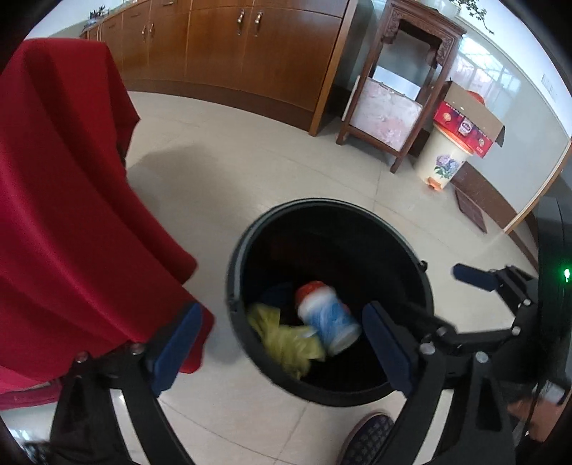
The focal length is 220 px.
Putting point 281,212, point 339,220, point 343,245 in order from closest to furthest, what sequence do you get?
point 281,212, point 339,220, point 343,245

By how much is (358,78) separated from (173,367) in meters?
0.983

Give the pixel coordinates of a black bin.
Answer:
(236,272)

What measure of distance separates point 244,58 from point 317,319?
1.045 m

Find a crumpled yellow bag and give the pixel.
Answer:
[286,340]

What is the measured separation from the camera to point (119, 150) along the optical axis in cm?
38.8

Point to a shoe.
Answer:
(368,440)

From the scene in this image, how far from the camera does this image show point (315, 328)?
290 mm

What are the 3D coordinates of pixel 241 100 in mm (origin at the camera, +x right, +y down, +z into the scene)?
(-186, -704, 893)

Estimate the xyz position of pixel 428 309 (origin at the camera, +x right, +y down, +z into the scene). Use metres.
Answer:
(0.181, 0.079, 0.213)

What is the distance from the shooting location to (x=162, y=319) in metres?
0.184

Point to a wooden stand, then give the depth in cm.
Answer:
(412, 132), 68.7 cm

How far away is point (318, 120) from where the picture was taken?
81.6cm

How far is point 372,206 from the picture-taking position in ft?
2.246

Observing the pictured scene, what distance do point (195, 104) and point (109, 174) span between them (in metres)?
1.141

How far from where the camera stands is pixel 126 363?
6.2 centimetres

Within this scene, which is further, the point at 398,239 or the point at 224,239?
the point at 224,239

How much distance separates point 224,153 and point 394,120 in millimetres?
692

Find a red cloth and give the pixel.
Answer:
(64,200)

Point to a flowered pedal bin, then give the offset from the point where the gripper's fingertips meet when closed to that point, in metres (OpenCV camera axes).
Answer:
(447, 157), offset (0.792, -0.442, 0.614)

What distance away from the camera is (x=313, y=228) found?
30.8 cm

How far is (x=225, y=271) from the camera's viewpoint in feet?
1.523

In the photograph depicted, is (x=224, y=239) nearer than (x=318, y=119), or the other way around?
(x=224, y=239)
